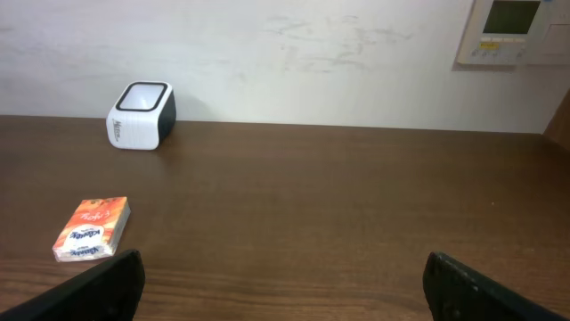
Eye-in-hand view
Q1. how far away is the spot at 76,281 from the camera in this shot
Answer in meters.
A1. 0.070 meters from the camera.

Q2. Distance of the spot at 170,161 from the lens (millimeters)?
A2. 476 millimeters, roughly.

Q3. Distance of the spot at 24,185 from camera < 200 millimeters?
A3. No

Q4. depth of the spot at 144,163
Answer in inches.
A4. Around 18.4 inches.

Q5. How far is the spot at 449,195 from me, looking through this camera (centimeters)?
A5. I'd say 41.9 centimeters.

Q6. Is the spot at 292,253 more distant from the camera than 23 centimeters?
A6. Yes

